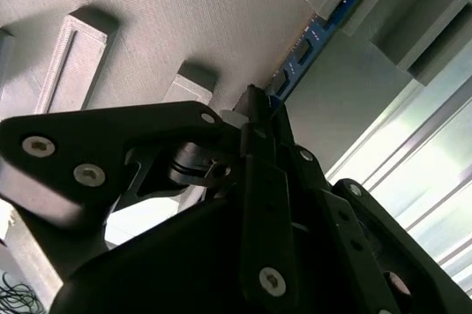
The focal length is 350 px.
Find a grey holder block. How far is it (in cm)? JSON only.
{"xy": [455, 6], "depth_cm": 11.5}
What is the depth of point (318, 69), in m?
0.152
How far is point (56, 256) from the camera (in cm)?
6.6
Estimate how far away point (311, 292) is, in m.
0.075
